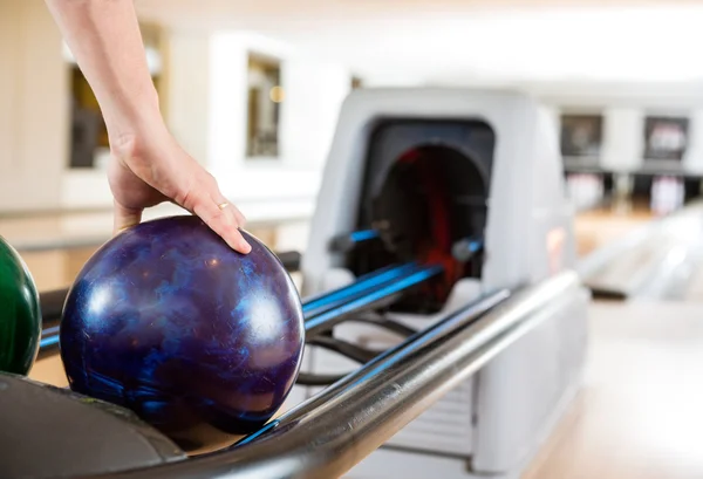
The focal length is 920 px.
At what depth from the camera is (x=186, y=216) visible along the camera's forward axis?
3.47ft

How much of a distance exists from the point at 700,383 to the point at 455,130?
1.31 meters

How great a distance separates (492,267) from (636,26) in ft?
31.5

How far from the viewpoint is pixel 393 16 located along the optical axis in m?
10.9

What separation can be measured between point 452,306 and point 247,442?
4.04ft

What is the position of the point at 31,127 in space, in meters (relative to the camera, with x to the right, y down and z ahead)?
(-3.23, -1.13, 9.30)

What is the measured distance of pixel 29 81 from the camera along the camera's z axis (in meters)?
9.23

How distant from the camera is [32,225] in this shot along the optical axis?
741 centimetres

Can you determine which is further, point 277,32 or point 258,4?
point 277,32

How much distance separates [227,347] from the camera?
3.18 feet

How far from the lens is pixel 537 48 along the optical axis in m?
13.2

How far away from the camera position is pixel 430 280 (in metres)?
2.43

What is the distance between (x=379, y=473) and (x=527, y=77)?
53.7ft

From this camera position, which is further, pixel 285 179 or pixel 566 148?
pixel 566 148

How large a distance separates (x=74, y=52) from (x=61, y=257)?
15.5 feet

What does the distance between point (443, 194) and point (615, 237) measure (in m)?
7.68

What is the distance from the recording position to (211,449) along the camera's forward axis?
104cm

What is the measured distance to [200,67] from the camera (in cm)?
1256

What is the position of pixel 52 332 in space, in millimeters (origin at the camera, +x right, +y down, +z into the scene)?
(-461, 142, 1421)

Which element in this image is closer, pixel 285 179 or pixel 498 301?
pixel 498 301

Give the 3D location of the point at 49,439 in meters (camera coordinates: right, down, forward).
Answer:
(-0.25, 0.17, 0.78)

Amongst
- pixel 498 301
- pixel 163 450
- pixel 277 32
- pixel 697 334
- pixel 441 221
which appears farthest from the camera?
pixel 277 32

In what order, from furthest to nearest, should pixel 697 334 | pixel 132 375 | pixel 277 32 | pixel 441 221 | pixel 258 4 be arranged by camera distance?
pixel 277 32 → pixel 258 4 → pixel 697 334 → pixel 441 221 → pixel 132 375
